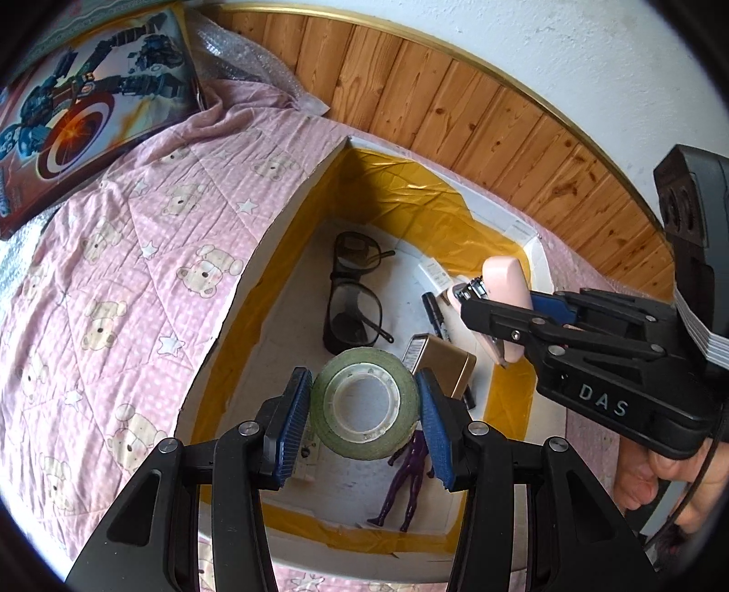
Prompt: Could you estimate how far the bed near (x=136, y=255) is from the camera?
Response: 23.7 cm

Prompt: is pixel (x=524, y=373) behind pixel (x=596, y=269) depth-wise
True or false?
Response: false

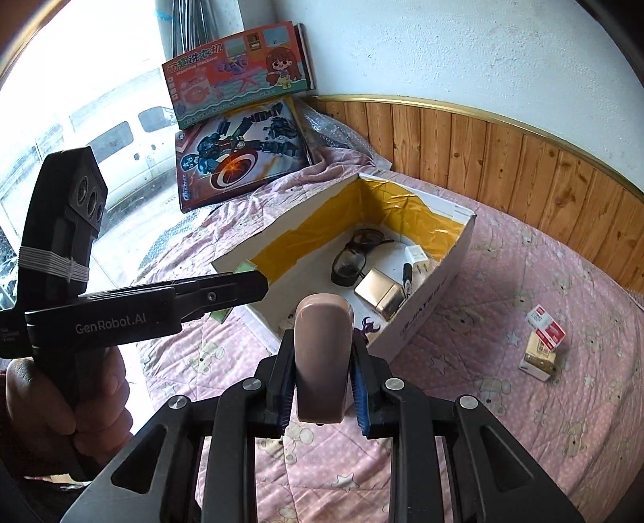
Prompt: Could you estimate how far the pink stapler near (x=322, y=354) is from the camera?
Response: 9.3 cm

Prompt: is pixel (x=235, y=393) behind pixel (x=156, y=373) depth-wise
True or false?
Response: false

